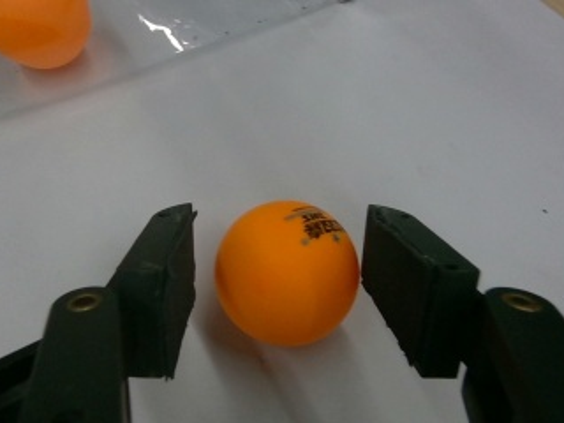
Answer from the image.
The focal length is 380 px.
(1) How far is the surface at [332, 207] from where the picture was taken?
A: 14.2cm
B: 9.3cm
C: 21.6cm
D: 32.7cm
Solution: A
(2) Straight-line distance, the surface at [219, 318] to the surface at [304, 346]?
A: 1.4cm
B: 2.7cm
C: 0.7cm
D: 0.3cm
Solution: B
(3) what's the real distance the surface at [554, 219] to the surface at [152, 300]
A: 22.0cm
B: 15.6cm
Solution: B
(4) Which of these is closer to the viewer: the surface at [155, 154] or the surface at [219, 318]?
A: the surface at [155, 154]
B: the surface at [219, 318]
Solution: B
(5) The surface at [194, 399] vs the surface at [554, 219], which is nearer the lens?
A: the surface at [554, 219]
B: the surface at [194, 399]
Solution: B
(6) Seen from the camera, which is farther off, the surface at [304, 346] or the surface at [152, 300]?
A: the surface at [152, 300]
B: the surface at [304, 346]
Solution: B
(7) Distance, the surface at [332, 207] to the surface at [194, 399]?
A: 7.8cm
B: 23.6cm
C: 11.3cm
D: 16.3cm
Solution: A
